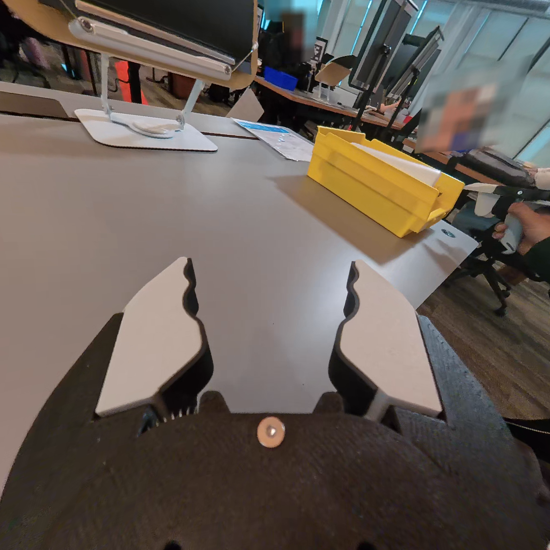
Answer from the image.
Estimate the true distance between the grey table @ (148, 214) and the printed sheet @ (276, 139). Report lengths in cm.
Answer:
57.7 centimetres.
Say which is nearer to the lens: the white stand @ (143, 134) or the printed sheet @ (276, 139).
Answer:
The white stand.
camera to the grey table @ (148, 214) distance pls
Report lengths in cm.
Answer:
28.4 centimetres.
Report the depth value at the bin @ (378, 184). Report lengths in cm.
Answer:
44.1 centimetres.
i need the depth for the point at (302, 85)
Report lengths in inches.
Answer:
100.6 inches.
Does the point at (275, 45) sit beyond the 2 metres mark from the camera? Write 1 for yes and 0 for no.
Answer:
1
